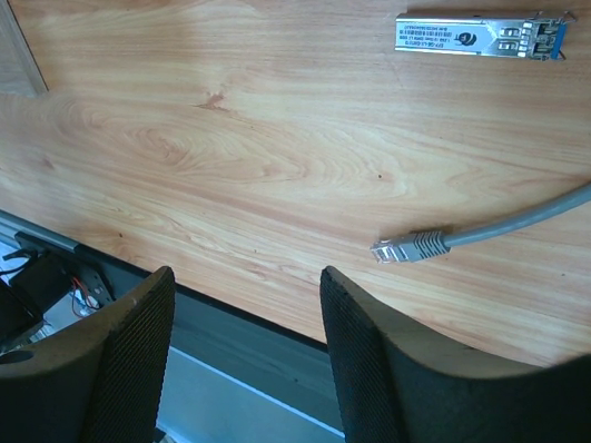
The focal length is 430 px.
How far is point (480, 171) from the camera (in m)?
0.19
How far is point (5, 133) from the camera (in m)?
0.46
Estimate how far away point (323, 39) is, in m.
0.20
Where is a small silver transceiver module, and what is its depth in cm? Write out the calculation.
Location: (527, 35)
Edge pixels: (485, 17), (485, 55)
Size in the image = 55 - 17 = 38 px
Physical size ≈ 1.3 cm
Depth = focal length · physical size / size in the image = 430 · 1.3 / 38 = 14.7 cm
